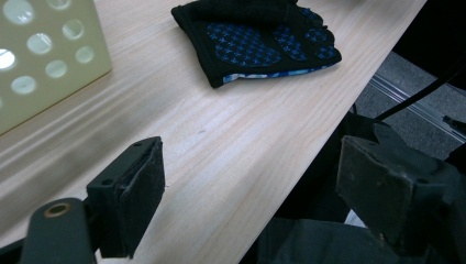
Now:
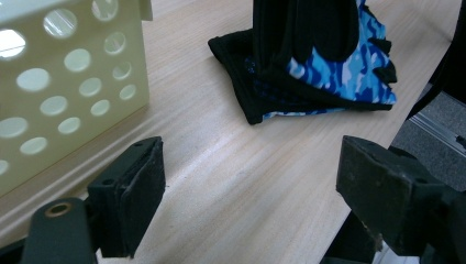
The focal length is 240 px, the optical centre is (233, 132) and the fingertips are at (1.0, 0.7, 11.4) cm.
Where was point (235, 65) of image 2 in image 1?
[197, 31]
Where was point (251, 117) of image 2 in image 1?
[212, 78]
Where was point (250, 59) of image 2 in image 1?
[212, 27]
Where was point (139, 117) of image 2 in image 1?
[102, 83]
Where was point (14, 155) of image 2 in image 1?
out of view
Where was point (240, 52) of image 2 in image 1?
[202, 19]
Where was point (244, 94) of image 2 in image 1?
[205, 57]
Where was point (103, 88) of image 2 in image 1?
[55, 47]
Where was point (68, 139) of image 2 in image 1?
[25, 99]
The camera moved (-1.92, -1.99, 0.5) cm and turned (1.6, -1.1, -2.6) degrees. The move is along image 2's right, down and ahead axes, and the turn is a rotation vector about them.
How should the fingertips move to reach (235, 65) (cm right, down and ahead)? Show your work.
Same point in image 1: (197, 31)
Lens distortion: small
Corrected for the turn = (197, 31) rotated by (-1.6, 1.1, 2.6) degrees = (206, 38)
Shift in x = 206 - 235 = -29 px
Pixels from centre = 206 - 233 = -27 px
Depth = (focal length * move right - pixels from centre * move ahead) / shift = (240 * (-1.92) - (-27) * 0.5) / (-29) = (-460.8 - (-13.5)) / (-29) = -447.3 / (-29) = 15.4 cm
Right of the camera = (x - centre x) * depth / focal length = (235 - 233) * 15.4 / 240 = 0.1 cm
Down from the camera = (y - centre y) * depth / focal length = (65 - 132) * 15.4 / 240 = -4.3 cm
Offset = (right, down, depth) - fingertips = (0.1, -4.3, 15.4) - (1.0, 0.7, 11.4) = (-0.9, -5.0, 4.0) cm
Between the fingers? no
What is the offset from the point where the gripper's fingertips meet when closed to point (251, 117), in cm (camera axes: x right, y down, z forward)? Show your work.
Same point in image 1: (212, 78)
Lens distortion: small
Corrected for the turn = (212, 78) rotated by (-1.6, 1.1, 2.6) degrees = (219, 84)
Shift in y = 84 - 117 = -33 px
Pixels from centre = 84 - 132 = -48 px
Depth = (focal length * move down - pixels from centre * move ahead) / shift = (240 * (-1.99) - (-48) * 0.5) / (-33) = (-477.6 - (-24)) / (-33) = -453.6 / (-33) = 13.7 cm
Right of the camera = (x - centre x) * depth / focal length = (251 - 233) * 13.7 / 240 = 1.0 cm
Down from the camera = (y - centre y) * depth / focal length = (117 - 132) * 13.7 / 240 = -0.9 cm
Offset = (right, down, depth) - fingertips = (1.0, -0.9, 13.7) - (1.0, 0.7, 11.4) = (0.0, -1.6, 2.3) cm
Between the fingers? no
